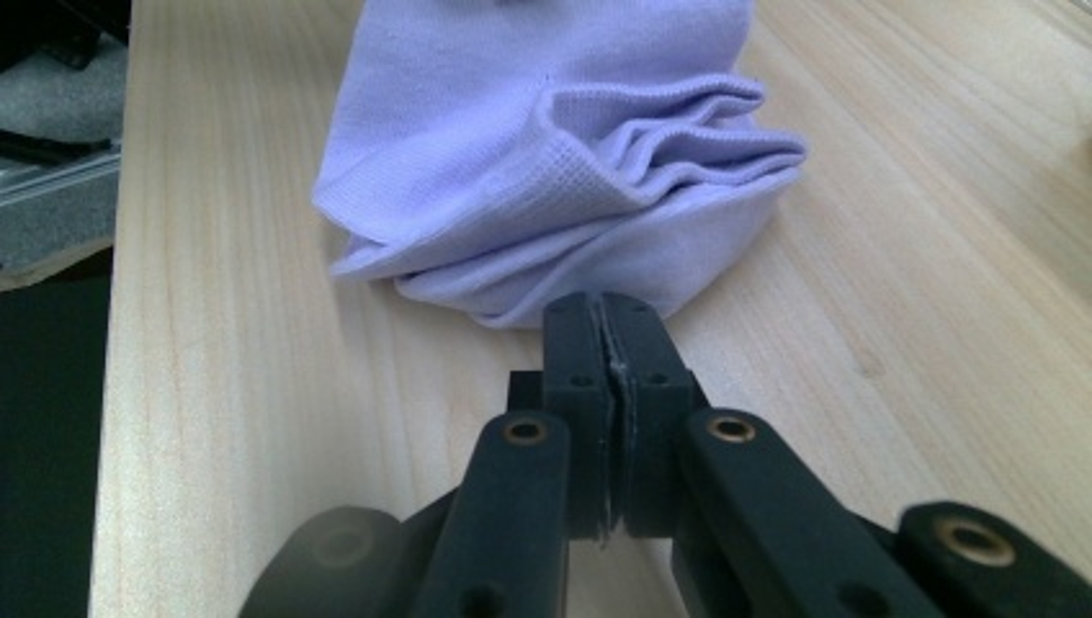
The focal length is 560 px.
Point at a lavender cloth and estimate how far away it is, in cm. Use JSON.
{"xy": [552, 163], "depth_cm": 8.1}
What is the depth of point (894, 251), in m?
0.12
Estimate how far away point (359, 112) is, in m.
0.12
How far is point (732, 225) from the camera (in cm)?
9.9
